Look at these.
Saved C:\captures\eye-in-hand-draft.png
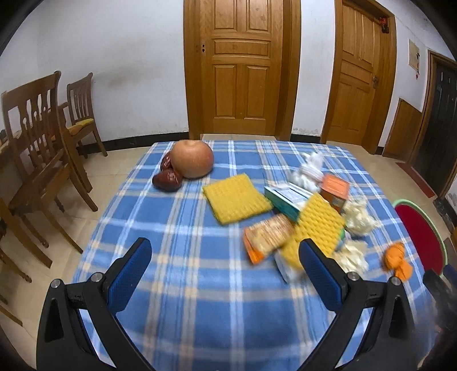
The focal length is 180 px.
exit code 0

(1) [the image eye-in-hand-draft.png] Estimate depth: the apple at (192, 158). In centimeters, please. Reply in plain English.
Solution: The depth is 27.5 cm.
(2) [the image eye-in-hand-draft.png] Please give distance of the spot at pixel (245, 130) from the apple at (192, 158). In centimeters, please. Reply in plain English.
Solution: Roughly 163.6 cm in a straight line.
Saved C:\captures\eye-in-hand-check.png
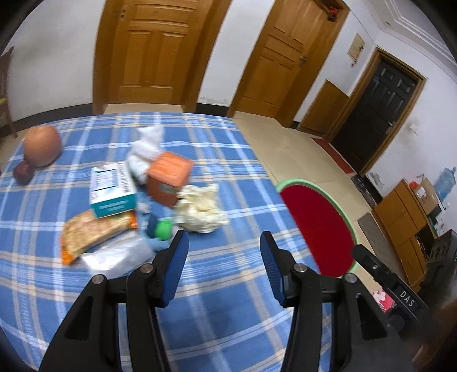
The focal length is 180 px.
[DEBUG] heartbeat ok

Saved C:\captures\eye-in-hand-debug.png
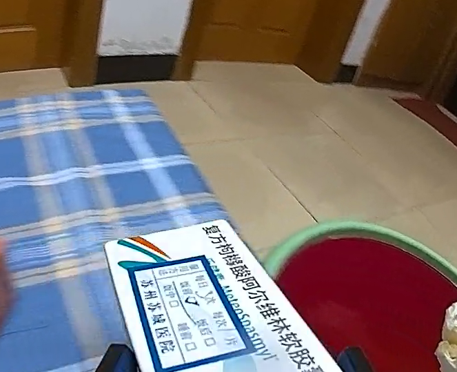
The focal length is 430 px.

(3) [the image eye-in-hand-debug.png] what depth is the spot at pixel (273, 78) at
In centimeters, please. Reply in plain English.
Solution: 212.2 cm from the camera.
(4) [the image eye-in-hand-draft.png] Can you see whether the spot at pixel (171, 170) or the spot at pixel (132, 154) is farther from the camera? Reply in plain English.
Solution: The spot at pixel (132, 154) is farther.
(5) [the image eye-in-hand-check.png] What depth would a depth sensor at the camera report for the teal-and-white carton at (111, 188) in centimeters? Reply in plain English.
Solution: The depth is 15.4 cm.
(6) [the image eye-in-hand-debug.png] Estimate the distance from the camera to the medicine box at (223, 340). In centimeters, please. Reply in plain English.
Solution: About 10.9 cm.
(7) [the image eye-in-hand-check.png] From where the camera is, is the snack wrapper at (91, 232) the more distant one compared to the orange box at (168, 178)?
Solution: no
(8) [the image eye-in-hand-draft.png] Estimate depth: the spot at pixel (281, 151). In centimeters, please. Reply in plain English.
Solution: 38.2 cm, roughly.
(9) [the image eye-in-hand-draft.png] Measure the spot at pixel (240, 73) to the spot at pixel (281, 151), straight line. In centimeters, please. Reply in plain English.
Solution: 143.3 cm or so.
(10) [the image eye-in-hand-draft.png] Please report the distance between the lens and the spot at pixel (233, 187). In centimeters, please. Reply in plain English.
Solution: 26.3 cm from the camera.
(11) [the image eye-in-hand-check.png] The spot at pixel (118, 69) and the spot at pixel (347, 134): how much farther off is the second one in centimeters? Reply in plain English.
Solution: The spot at pixel (347, 134) sits 117.4 cm further back.
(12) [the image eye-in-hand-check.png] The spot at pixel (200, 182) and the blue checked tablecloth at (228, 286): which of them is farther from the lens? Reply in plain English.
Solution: The spot at pixel (200, 182), it's more distant.
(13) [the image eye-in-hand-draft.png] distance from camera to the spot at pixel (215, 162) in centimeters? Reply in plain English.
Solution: Maybe 34.3 cm.
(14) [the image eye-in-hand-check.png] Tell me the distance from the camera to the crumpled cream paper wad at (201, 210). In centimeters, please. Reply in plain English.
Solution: Maybe 18.3 cm.
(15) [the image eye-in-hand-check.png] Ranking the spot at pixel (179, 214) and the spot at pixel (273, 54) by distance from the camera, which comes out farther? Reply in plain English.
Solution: The spot at pixel (273, 54) is further away.
